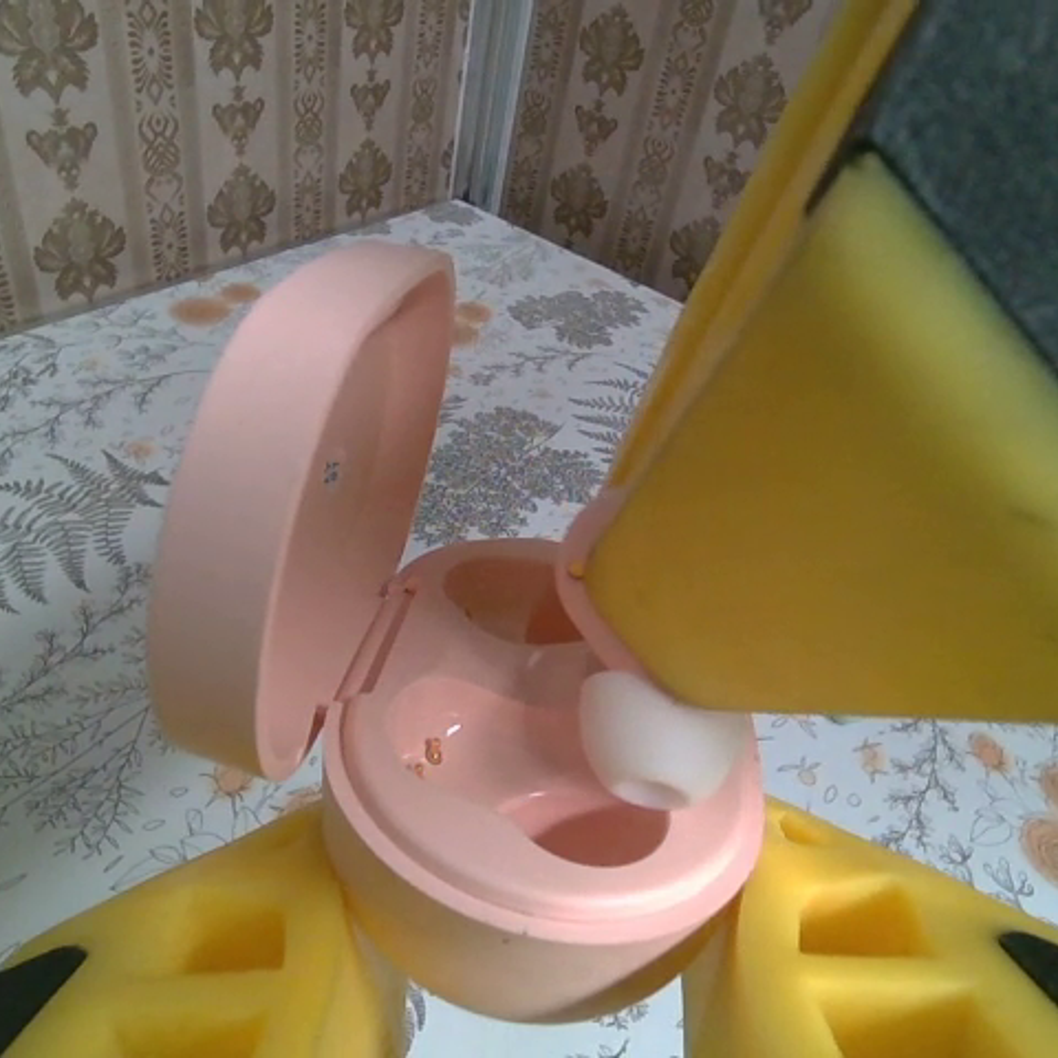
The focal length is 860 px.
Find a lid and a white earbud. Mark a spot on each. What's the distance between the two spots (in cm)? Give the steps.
Lid: at (230, 651), depth ≈ 6.0 cm
White earbud: at (660, 754), depth ≈ 6.8 cm
Difference in the image plane ≈ 3.3 cm
Depth difference = 6.8 − 6.0 = 0.8 cm
Distance = √(difference in the image plane² + depth difference²) = √(3.3² + 0.8²) = 3.4 cm
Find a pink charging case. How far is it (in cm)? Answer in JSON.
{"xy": [532, 898], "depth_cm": 6.0}
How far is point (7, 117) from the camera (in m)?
0.520
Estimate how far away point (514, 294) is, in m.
0.717
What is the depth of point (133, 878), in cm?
31.0
